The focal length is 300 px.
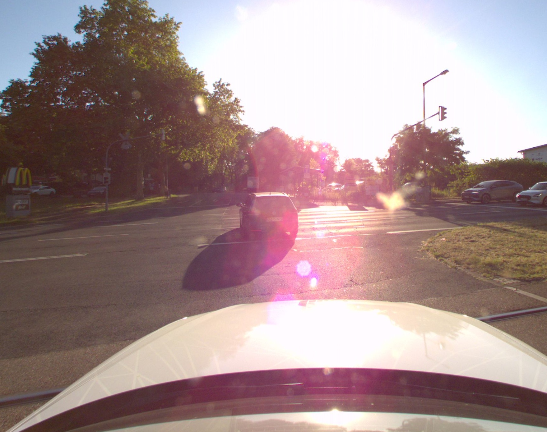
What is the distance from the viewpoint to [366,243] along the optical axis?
8207 millimetres

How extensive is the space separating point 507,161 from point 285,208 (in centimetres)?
2794

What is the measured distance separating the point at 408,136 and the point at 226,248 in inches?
951

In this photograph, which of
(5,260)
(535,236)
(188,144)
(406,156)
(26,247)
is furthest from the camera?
(188,144)

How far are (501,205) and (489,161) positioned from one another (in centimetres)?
1337

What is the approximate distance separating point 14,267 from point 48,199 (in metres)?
41.0

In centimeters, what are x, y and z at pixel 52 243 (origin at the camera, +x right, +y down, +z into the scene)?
(-748, 87, 1189)

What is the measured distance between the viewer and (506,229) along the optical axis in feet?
28.0

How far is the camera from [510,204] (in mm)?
18512

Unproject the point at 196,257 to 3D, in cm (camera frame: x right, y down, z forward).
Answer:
(-179, 97, 782)

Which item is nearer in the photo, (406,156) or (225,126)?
(406,156)

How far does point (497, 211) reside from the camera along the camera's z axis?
48.2ft

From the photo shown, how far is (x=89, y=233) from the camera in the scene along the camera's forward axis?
14.2 m

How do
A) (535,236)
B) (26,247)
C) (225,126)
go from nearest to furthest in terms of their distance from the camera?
(535,236)
(26,247)
(225,126)

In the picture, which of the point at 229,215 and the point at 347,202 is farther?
the point at 347,202

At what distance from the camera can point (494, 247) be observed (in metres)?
6.22

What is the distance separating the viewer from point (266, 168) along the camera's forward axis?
6913 cm

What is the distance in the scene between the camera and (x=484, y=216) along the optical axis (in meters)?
13.4

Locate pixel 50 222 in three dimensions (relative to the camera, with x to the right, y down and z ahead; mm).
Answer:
(-14057, 252, 22048)

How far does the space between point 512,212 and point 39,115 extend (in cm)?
3592

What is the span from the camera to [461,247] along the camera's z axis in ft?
21.5

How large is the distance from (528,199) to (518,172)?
538 inches
